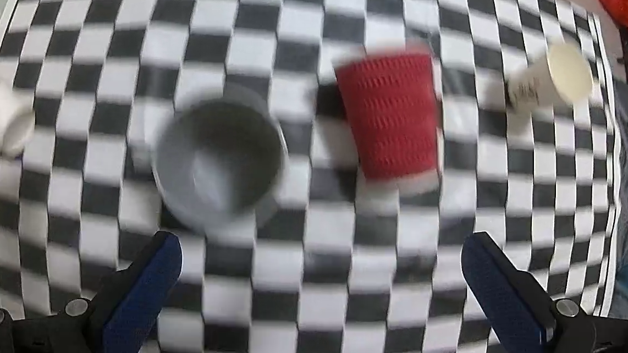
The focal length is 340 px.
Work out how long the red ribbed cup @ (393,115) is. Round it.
Approximately 11 cm.
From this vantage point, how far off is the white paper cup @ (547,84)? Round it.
Approximately 28 cm.
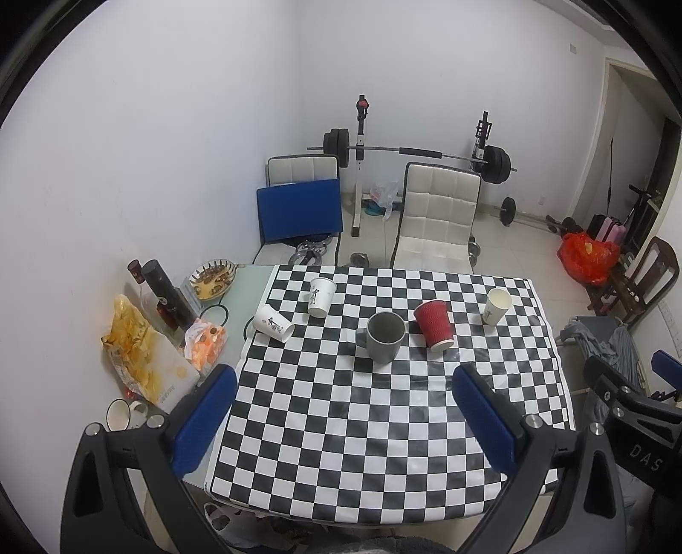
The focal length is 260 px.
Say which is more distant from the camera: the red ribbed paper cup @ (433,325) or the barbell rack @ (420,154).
The barbell rack.
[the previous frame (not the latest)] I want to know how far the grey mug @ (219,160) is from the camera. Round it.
Approximately 26 cm.
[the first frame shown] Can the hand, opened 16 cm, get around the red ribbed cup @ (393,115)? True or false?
True.
